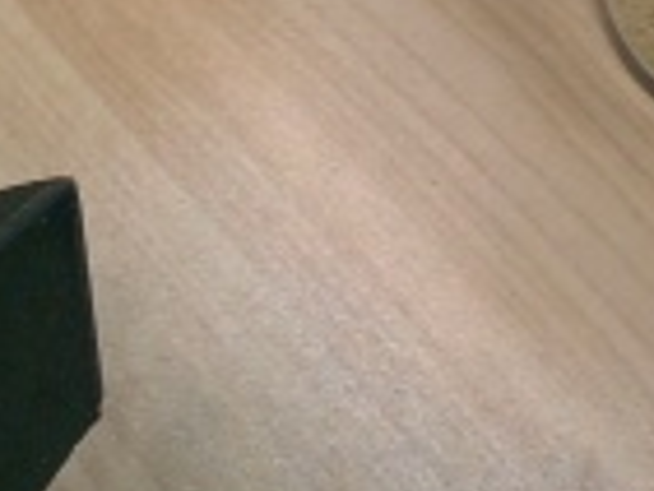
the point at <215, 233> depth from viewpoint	12.7 cm.
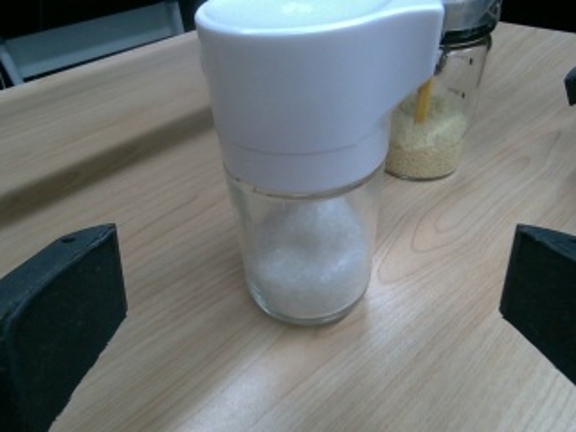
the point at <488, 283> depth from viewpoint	19.5 cm.
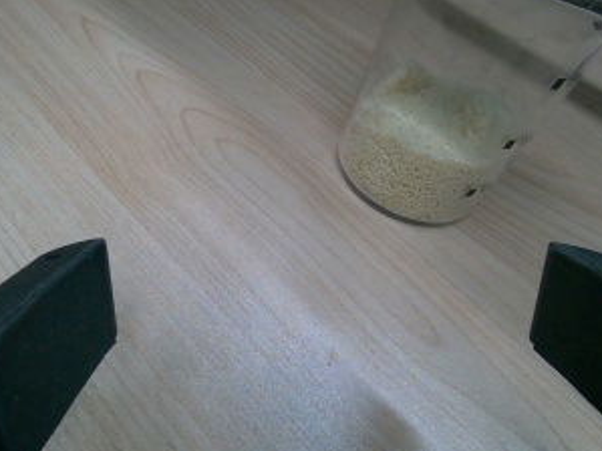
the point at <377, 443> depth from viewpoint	10.9 cm.
